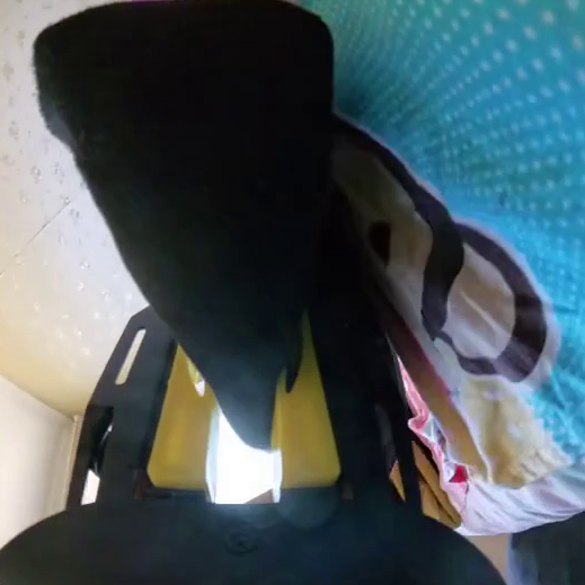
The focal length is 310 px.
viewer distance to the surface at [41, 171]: 45.0 in
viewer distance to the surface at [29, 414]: 72.1 in
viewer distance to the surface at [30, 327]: 63.3 in
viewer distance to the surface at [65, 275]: 59.3 in
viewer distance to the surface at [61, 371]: 74.2 in
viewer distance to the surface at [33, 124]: 39.4 in
